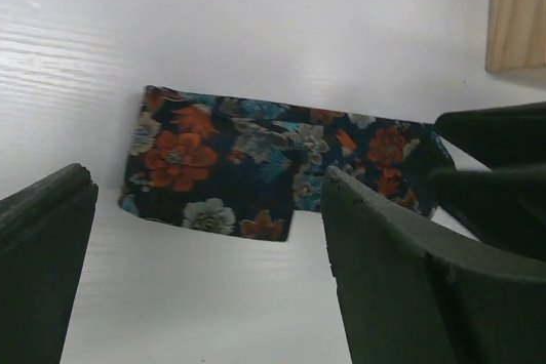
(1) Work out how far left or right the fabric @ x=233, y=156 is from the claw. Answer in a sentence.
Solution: Centering the tool tip on the fabric @ x=233, y=156 calls for a sideways translation of 0.011m right.
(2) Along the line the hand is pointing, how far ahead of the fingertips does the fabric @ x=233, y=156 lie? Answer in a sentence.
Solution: Along where the gripper points, the separation between its tips and the fabric @ x=233, y=156 is 0.042m.
